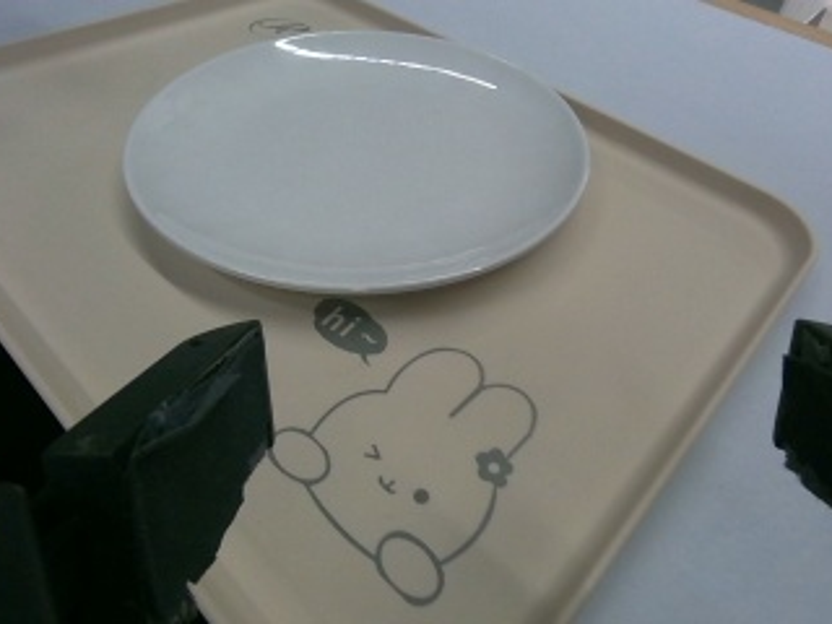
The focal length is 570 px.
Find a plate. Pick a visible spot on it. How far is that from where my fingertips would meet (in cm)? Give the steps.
Where the fingertips would meet: pixel (519, 355), depth ≈ 11.2 cm
Plate: pixel (354, 157), depth ≈ 27.1 cm
Ahead = object depth − fingertip depth = 27.1 − 11.2 = 15.9 cm
Right of the fingertips ≈ -6.6 cm
Down from the fingertips ≈ -8.3 cm
Total distance = √(ahead² + right² + down²) = √(15.9² + (-6.6)² + (-8.3)²) = 19.1 cm
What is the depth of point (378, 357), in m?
0.196
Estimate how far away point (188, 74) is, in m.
0.290
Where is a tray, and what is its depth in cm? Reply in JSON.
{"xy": [679, 261], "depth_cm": 24.0}
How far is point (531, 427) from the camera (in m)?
0.183
